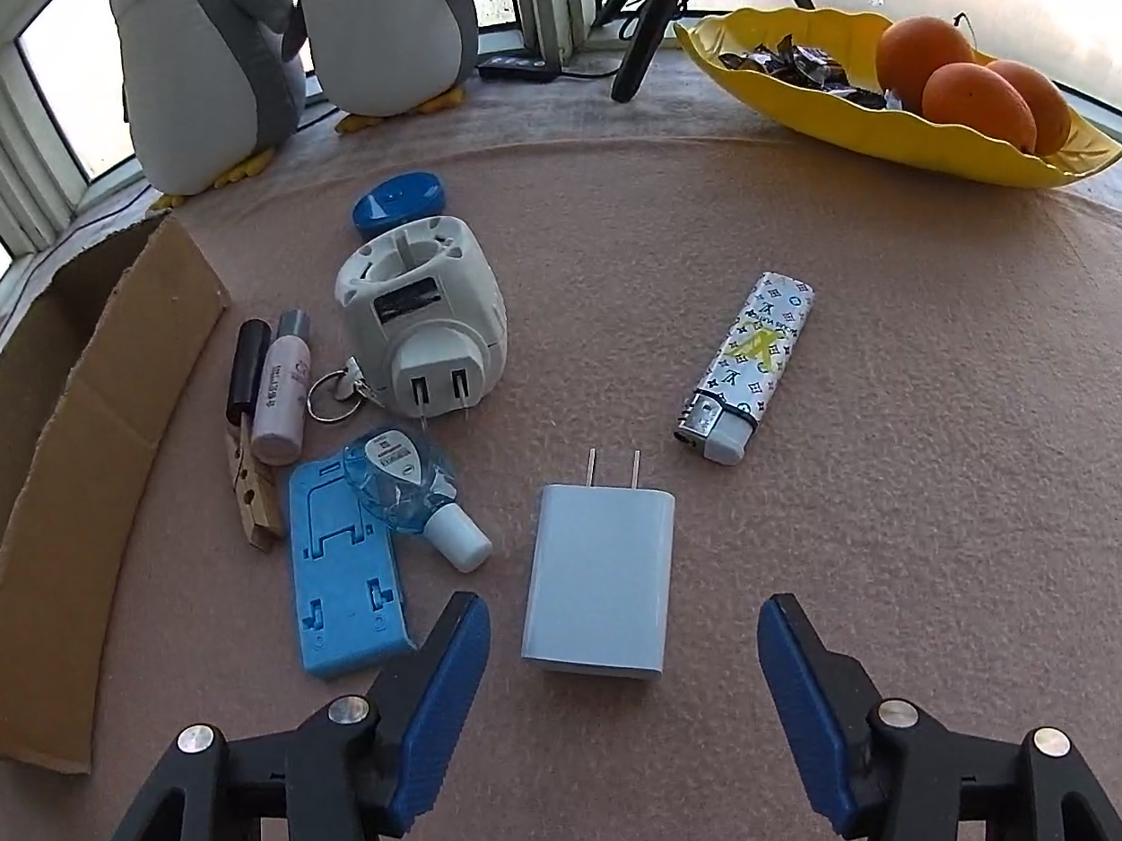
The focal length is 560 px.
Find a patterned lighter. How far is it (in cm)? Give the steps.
Position in the image: (735, 389)
Edge pixels: (719, 351), (778, 382)
Apparent size = √((778 - 719)² + (382 - 351)²) = 67 px
Real size ≈ 2.2 cm
Distance = focal length × real size / apparent size = 560 × 2.2 / 67 = 18.4 cm
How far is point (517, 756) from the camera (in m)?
0.130
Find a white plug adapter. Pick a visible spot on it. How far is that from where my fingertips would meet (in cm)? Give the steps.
Where the fingertips would meet: pixel (626, 612), depth ≈ 12.9 cm
White plug adapter: pixel (596, 615), depth ≈ 12.8 cm
Ahead = object depth - fingertip depth = 12.8 - 12.9 = -0.1 cm
Right of the fingertips ≈ -0.7 cm
Down from the fingertips ≈ 0.0 cm
Total distance = √(ahead² + right² + down²) = √((-0.1)² + (-0.7)² + 0.0²) = 0.7 cm
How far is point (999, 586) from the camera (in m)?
0.141
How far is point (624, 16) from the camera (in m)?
0.344
